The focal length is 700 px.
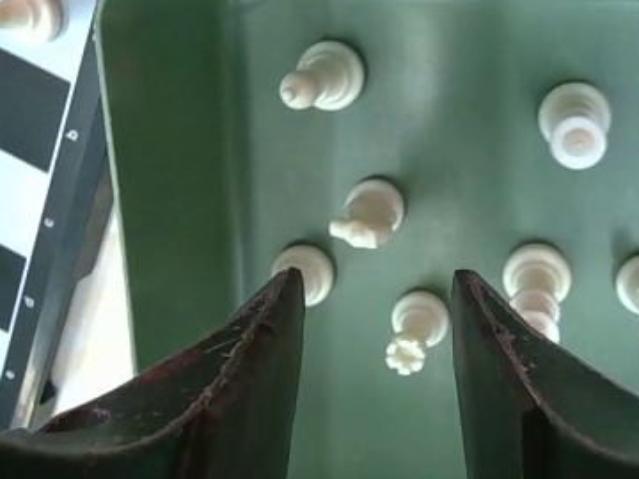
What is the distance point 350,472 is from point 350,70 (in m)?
0.14

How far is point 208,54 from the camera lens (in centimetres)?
20.0

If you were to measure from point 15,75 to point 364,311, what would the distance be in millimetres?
129

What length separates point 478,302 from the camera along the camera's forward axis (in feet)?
0.39

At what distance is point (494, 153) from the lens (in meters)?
0.20

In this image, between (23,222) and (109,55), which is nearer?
(109,55)

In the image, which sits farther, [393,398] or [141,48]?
[393,398]

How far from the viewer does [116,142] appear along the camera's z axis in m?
0.17

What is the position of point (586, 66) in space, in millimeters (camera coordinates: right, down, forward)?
(72, -47, 179)

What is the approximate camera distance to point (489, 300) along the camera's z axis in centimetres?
12.1

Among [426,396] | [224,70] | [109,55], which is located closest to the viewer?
[109,55]

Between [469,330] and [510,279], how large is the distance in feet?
0.28

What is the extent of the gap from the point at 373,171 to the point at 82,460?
0.17 m

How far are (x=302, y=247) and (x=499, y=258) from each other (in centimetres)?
6.1

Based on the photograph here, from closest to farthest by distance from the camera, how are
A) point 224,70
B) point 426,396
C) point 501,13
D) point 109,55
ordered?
point 109,55 → point 501,13 → point 224,70 → point 426,396

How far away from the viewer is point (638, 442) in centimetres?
6.3

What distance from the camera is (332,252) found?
0.727 feet

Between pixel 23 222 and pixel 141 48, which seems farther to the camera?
pixel 23 222

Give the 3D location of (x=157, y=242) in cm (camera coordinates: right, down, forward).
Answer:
(-4.1, 0.0, 18.6)

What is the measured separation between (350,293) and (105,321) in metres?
0.09

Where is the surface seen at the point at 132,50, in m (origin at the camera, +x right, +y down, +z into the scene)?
(-0.044, -0.045, 0.166)

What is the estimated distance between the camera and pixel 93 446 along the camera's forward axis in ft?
0.21

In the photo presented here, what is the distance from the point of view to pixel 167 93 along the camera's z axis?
183 mm
